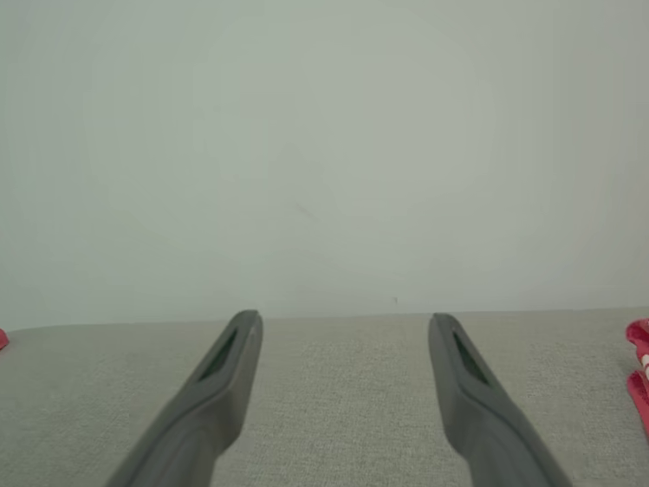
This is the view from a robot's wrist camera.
the surface at (438, 135) → the surface at (160, 120) length: 17.6 inches
shallower of the surface at (438, 135) and the surface at (41, 148): the surface at (438, 135)
camera range to the surface at (160, 120): 28.4 inches
further back: the surface at (451, 48) or the surface at (25, 265): the surface at (25, 265)
the surface at (535, 8) distance from lens: 21.1 inches
depth at the surface at (331, 76): 24.9 inches
the surface at (451, 48) → the surface at (535, 8) length: 4.4 inches
